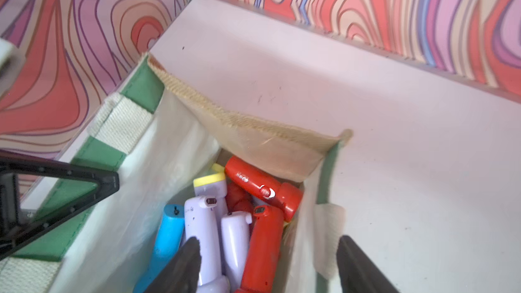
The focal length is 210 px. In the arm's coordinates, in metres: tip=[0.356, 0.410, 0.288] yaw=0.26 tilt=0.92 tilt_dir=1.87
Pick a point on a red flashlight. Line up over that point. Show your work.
Red flashlight: pixel (282, 195)
Where the gripper would land: (278, 243)
Gap right in the picture: about 0.007 m
Gap up in the picture: about 0.053 m
Picture right, in the arm's axes = (cos(yaw), sin(yaw)) = (cos(0.26), sin(0.26)) = (0.966, 0.257)
Picture up, in the arm's axes = (-sin(yaw), cos(yaw)) = (-0.257, 0.966)
Move = gap right * picture right + gap up * picture up = 0.007 * (0.966, 0.257) + 0.053 * (-0.257, 0.966) = (-0.007, 0.053) m
New position = tip + move = (0.356, 0.410) + (-0.007, 0.053) = (0.349, 0.463) m
Length of the move = sqrt((-0.007)^2 + 0.053^2) = 0.053 m
Lined up already (within 0.02 m)? 0.053 >= 0.02, so no
